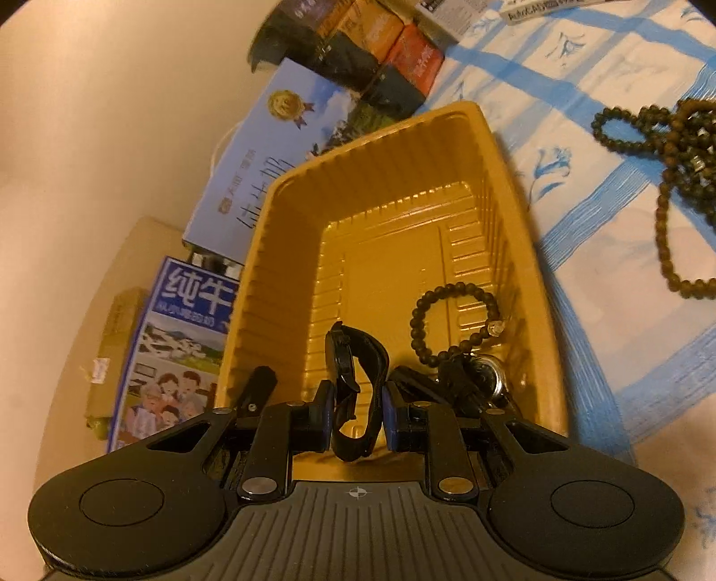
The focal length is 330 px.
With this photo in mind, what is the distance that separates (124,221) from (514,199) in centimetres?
159.7

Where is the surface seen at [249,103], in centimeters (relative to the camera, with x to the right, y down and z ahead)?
(-36.5, -69.9, 93.5)

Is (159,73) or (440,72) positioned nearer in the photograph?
(440,72)

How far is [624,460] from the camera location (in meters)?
0.101

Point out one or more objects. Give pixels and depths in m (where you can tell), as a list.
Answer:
- bead bracelet [452, 322]
- yellow tray [287, 233]: 0.295 m
- black watch [354, 371]

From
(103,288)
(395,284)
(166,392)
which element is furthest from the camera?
(103,288)

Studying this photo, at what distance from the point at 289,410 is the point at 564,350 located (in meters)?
0.144

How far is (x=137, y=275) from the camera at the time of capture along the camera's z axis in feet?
3.497

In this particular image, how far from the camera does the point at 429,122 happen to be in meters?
0.235

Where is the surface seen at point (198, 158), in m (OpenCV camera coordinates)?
(-0.598, -0.567, 1.070)

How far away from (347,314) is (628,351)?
0.203 meters

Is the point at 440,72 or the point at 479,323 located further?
the point at 440,72

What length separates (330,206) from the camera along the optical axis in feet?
1.012

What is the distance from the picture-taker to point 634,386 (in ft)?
0.363

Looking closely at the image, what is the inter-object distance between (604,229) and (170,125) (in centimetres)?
129.6

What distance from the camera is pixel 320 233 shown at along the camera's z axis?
0.325m

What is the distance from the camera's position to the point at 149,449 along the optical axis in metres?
0.060

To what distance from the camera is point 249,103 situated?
3.068 feet
